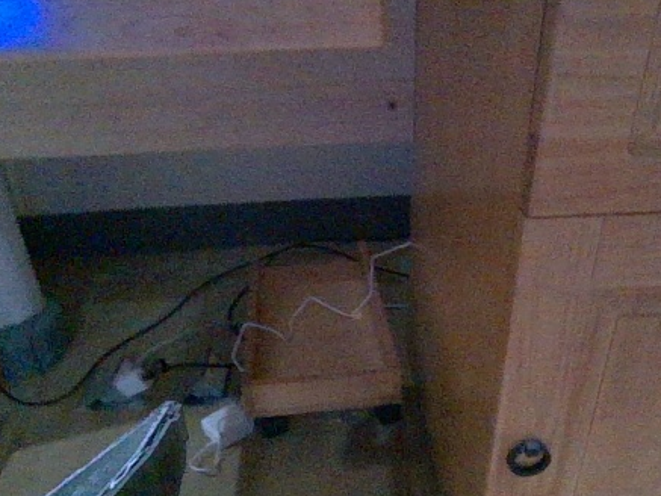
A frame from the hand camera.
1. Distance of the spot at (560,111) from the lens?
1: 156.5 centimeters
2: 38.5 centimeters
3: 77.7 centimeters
2
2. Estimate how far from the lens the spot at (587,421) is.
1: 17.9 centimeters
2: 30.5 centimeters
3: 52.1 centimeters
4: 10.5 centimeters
3
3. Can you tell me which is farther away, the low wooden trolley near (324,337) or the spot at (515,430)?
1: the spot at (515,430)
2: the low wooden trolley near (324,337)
2
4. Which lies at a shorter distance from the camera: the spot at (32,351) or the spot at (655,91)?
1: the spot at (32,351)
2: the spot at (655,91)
2
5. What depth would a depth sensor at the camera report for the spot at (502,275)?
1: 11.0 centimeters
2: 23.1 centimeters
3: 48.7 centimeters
3
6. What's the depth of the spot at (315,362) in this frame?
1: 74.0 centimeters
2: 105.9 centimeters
2
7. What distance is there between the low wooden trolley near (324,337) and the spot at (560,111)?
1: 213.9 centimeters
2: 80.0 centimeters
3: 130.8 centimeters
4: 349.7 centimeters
2
